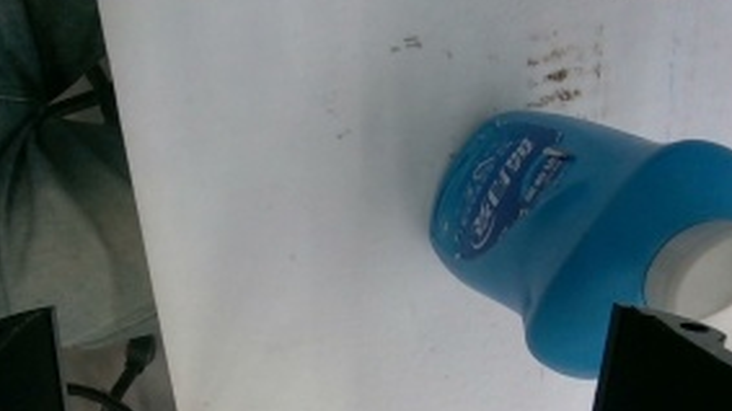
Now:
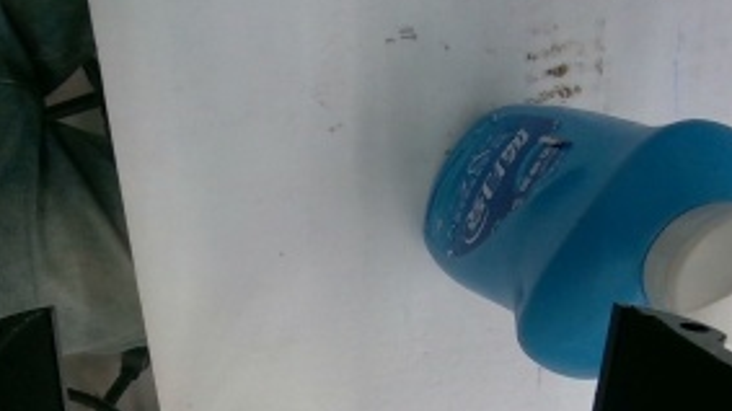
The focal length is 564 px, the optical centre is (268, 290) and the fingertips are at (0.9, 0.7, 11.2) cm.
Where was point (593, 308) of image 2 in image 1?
[597, 315]
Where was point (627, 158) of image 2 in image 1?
[629, 176]
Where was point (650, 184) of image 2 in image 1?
[651, 202]
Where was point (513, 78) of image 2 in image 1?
[514, 83]
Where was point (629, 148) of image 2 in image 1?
[632, 166]
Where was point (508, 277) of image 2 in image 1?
[515, 283]
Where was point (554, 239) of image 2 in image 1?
[561, 251]
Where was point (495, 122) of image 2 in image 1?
[498, 129]
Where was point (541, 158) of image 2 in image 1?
[546, 169]
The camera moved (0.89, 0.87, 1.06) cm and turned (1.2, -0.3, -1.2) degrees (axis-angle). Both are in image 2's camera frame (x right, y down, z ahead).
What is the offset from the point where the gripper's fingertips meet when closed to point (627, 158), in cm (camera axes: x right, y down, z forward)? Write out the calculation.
Same point in image 1: (629, 176)
Lens distortion: small
With the camera's turn undone = (629, 176) rotated by (-1.2, 0.3, 1.2) degrees = (634, 195)
Disparity in y = 195 - 158 = 37 px
Pixels from centre = 195 - 290 = -95 px
Depth = (focal length × move down - pixels from centre × move ahead) / disparity = (564 × 0.87 - (-95) × 1.06) / 37 = (490.68 - (-100.7)) / 37 = 591.38 / 37 = 16.0 cm
Right of the camera = (x - centre x) × depth / focal length = (627 - 268) × 16.0 / 564 = 10.2 cm
Down from the camera = (y - centre y) × depth / focal length = (158 - 290) × 16.0 / 564 = -3.7 cm
Offset = (right, down, depth) - fingertips = (10.2, -3.7, 16.0) - (0.9, 0.7, 11.2) = (9.3, -4.4, 4.8) cm
If I closed now, would that point be between the fingertips? no
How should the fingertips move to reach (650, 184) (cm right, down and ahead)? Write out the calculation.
Same point in image 1: (651, 202)
Lens distortion: small
With the camera's turn undone = (651, 202) rotated by (-1.2, 0.3, 1.2) degrees = (656, 222)
Disparity in y = 222 - 184 = 38 px
Pixels from centre = 222 - 290 = -68 px
Depth = (focal length × move down - pixels from centre × move ahead) / disparity = (564 × 0.87 - (-68) × 1.06) / 38 = (490.68 - (-72.08)) / 38 = 562.76 / 38 = 14.8 cm
Right of the camera = (x - centre x) × depth / focal length = (650 - 268) × 14.8 / 564 = 10.0 cm
Down from the camera = (y - centre y) × depth / focal length = (184 - 290) × 14.8 / 564 = -2.8 cm
Offset = (right, down, depth) - fingertips = (10.0, -2.8, 14.8) - (0.9, 0.7, 11.2) = (9.1, -3.5, 3.6) cm
If I closed now, would that point be between the fingertips? no
